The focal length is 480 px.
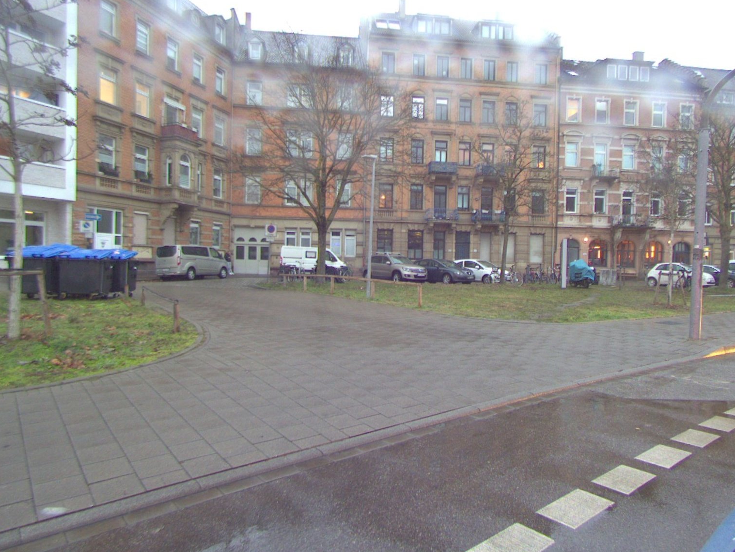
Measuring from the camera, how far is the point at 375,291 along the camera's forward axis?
19.1m

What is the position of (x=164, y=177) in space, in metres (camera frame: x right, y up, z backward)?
(-12.75, 5.94, -30.04)

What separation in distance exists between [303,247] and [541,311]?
2209cm

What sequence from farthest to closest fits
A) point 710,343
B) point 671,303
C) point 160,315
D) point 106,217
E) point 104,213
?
point 106,217
point 104,213
point 671,303
point 160,315
point 710,343

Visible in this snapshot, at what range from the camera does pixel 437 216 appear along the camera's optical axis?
38.7 metres

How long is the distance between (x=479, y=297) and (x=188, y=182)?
21708mm

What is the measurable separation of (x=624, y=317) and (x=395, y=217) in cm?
2660

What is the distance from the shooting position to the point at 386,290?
19938mm

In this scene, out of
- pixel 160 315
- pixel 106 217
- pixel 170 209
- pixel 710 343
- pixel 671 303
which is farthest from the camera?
pixel 170 209

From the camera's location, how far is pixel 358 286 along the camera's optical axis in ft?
72.3

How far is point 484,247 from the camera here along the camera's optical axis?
3941cm

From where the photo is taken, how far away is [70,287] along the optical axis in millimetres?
13831

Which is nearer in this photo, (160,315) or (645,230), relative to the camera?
(160,315)

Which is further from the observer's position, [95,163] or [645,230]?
[645,230]

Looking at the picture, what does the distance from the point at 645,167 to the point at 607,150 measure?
11.8 ft

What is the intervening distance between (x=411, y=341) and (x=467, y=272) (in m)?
17.6

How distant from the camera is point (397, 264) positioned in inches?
1001

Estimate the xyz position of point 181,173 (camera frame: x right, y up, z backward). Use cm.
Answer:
(-1184, 624, -3049)

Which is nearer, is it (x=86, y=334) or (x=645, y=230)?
(x=86, y=334)

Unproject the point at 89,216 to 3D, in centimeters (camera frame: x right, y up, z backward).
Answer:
(-1378, 287, -2377)

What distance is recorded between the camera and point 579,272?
79.8ft

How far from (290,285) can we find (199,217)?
591 inches

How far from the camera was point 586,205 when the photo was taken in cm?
4010
